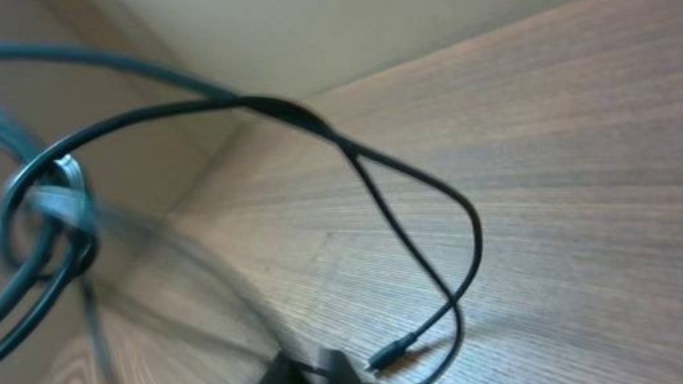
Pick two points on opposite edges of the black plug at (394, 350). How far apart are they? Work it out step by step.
Physical size ≈ 4.0 cm
Endpoints: (367, 370), (415, 336)
Size in the image = √((415 - 367)² + (370 - 336)²) = 59 px
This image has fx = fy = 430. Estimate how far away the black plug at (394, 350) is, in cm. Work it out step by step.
Depth = focal length · physical size / size in the image = 430 · 4.0 / 59 = 29.2 cm
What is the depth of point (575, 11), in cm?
38.6
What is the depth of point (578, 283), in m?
0.226
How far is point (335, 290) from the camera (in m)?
0.365
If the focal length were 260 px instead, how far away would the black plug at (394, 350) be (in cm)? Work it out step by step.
Depth = focal length · physical size / size in the image = 260 · 4.0 / 59 = 17.6 cm
